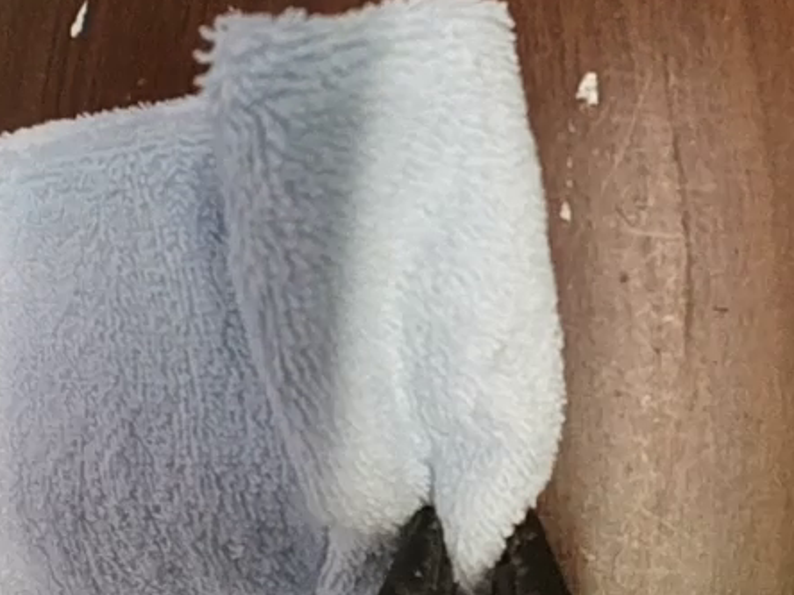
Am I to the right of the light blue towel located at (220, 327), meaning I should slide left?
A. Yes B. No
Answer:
A
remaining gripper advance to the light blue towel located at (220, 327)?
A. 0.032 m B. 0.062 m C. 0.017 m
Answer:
C
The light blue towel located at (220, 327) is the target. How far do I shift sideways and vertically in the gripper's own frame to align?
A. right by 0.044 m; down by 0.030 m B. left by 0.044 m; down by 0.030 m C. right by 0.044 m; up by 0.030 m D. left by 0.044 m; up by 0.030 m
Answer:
D
